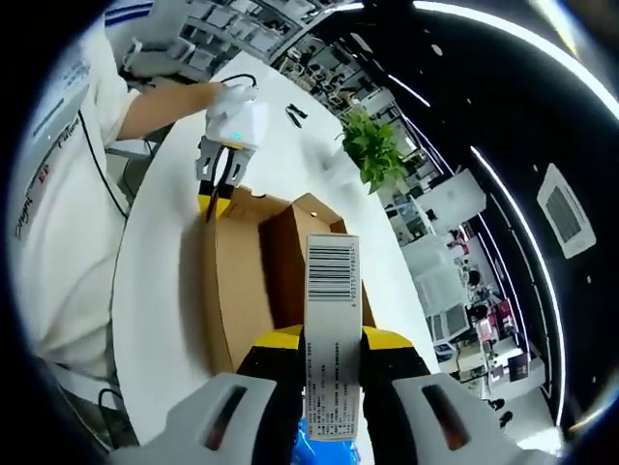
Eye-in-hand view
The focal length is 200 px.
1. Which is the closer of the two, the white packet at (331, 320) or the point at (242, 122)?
white packet at (331, 320)
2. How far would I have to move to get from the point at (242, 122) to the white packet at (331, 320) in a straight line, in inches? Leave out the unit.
8.9
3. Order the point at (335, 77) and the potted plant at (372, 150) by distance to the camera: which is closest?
potted plant at (372, 150)
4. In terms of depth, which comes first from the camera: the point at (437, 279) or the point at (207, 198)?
point at (207, 198)
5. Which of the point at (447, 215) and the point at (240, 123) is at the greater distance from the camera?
point at (447, 215)
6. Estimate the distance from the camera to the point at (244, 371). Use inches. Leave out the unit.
2.4
